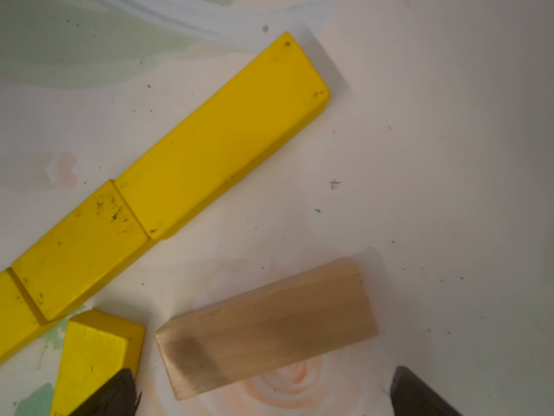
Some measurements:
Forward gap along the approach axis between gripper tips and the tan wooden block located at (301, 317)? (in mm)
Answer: 18mm.
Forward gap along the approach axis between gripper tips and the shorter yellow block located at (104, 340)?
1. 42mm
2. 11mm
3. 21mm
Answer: 3. 21mm
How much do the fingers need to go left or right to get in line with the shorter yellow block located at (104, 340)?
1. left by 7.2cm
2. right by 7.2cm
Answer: 1. left by 7.2cm
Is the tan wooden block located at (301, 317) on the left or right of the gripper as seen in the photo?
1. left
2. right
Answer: 2. right
